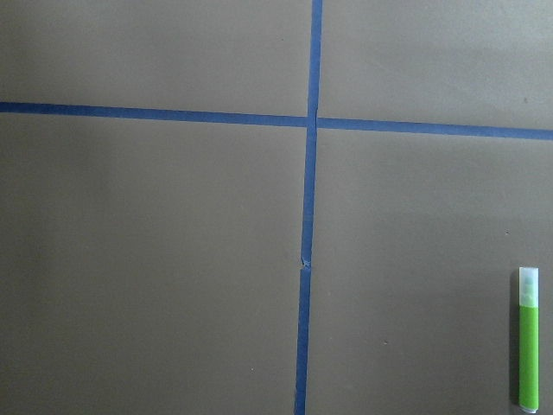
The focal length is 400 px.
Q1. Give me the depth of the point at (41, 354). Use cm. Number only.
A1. 36.7

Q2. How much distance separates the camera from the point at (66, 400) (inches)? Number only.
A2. 14.4

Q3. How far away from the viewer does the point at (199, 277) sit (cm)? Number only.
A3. 37.2

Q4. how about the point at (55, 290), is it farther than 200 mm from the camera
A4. Yes

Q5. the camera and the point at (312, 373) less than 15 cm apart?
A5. No

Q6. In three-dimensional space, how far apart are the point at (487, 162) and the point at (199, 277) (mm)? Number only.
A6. 292

